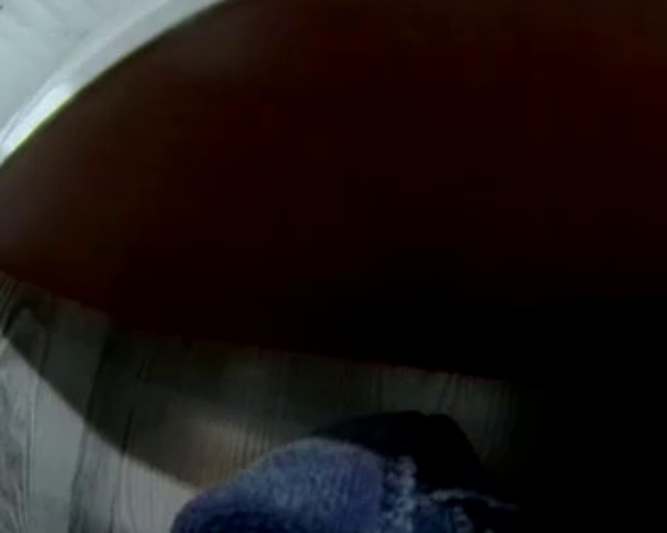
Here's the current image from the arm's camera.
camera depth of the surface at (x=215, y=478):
0.138 metres
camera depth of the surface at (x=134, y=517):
0.139 metres
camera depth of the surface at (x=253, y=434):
0.144 metres
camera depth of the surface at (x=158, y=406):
0.169 metres
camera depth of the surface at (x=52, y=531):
0.103 metres
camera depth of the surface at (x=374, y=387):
0.136 metres
